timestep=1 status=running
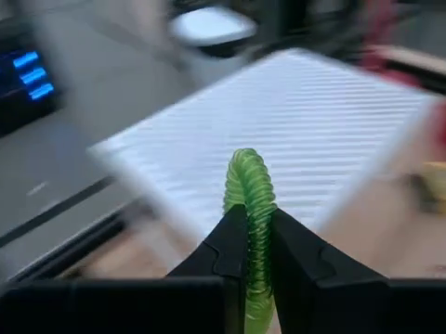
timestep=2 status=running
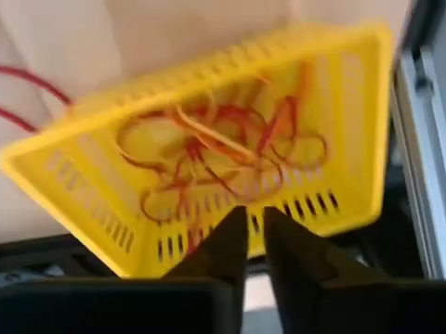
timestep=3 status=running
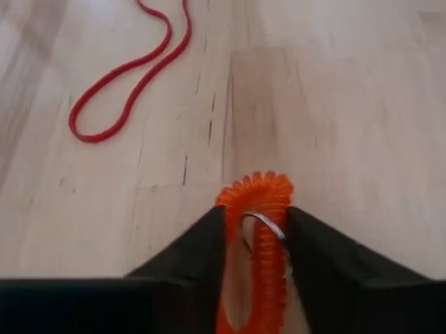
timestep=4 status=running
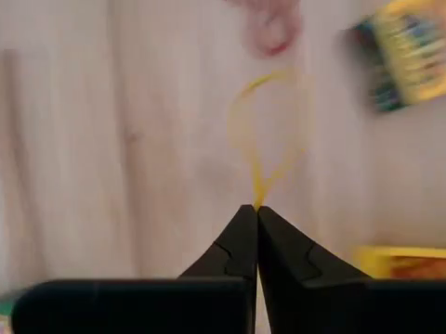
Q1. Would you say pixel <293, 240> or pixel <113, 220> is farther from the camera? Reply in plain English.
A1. Pixel <113, 220> lies farther out.

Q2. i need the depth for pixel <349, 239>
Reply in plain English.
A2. Approximately 22.5 cm.

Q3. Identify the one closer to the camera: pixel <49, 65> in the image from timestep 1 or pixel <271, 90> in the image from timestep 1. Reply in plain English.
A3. The nearer one is pixel <271, 90> in the image from timestep 1.

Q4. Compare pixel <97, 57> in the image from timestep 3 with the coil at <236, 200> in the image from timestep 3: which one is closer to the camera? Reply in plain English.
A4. Should be the coil at <236, 200> in the image from timestep 3.

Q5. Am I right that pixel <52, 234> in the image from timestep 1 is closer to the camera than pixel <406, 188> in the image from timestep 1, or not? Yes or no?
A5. No

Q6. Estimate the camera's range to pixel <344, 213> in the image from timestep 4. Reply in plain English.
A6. The camera is 22.4 cm from pixel <344, 213> in the image from timestep 4.

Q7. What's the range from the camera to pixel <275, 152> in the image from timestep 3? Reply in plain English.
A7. It's roughly 12.0 cm from the lens.

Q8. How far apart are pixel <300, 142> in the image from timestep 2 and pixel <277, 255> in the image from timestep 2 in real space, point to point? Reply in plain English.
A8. Straight line: 11.5 cm.

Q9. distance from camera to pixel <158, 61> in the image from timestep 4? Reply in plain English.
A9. Around 22.4 cm.

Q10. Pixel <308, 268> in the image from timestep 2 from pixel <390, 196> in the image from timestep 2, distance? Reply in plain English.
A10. Roughly 18.8 cm.

